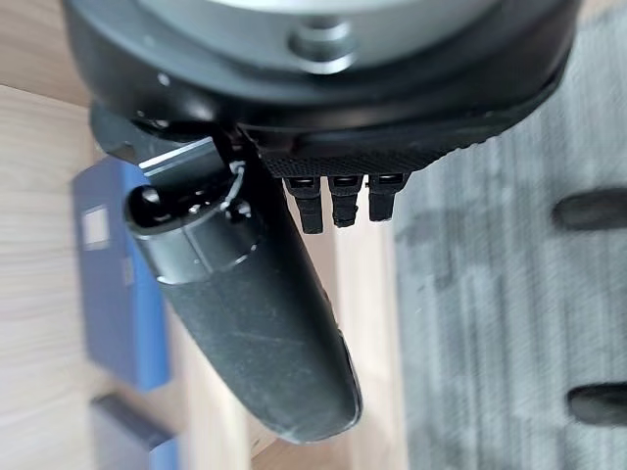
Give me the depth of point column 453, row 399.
~59.6 cm
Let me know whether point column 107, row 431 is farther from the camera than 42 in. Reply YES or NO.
NO
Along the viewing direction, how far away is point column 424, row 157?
~7.2 cm
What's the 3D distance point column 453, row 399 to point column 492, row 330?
~16.5 cm
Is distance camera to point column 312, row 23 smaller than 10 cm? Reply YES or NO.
YES
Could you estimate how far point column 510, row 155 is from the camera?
~53.5 cm
